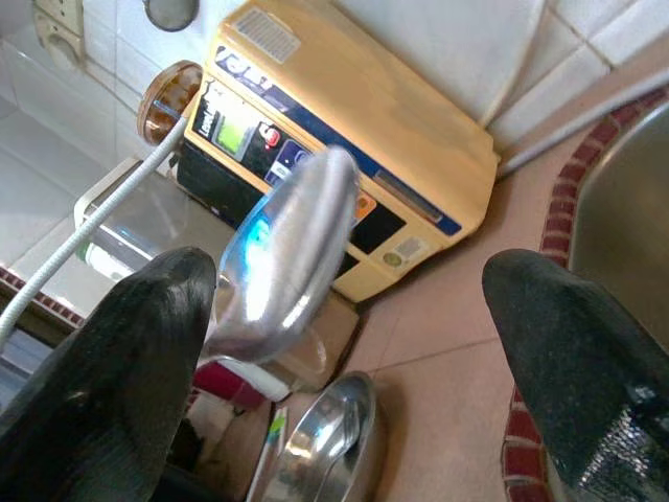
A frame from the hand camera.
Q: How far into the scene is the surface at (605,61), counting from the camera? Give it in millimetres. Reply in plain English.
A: The distance between the lens and the surface at (605,61) is 361 millimetres.
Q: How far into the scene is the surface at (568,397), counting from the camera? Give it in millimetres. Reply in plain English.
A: The distance between the lens and the surface at (568,397) is 69 millimetres.
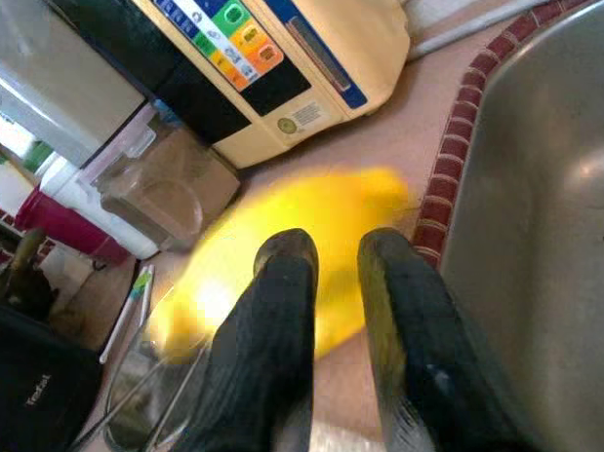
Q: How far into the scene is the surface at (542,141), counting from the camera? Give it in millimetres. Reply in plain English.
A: The distance between the lens and the surface at (542,141) is 321 millimetres.
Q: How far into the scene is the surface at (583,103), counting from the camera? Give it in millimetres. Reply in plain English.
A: The distance between the lens and the surface at (583,103) is 311 millimetres.
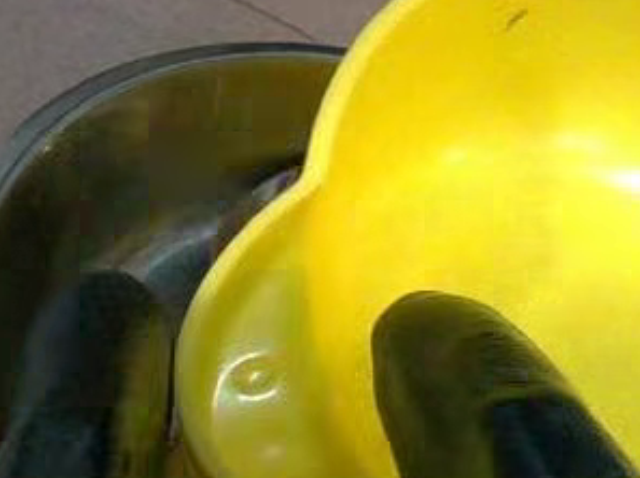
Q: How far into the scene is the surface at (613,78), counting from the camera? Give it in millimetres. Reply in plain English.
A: The distance between the lens and the surface at (613,78) is 162 millimetres.
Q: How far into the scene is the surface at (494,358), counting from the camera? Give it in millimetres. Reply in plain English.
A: The distance between the lens and the surface at (494,358) is 86 millimetres.
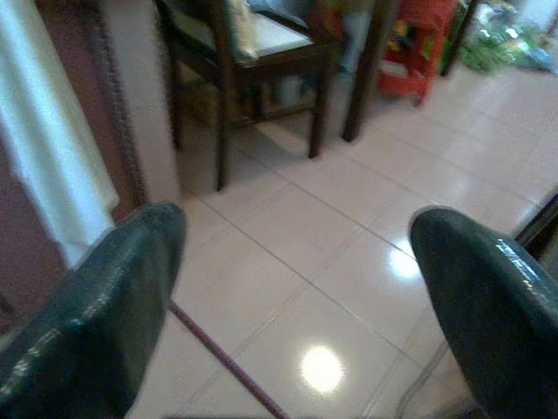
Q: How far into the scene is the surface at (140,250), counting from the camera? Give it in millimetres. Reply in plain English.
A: The distance between the lens and the surface at (140,250) is 71 millimetres.
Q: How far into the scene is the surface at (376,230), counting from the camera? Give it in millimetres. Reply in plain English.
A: The distance between the lens and the surface at (376,230) is 1085 millimetres.
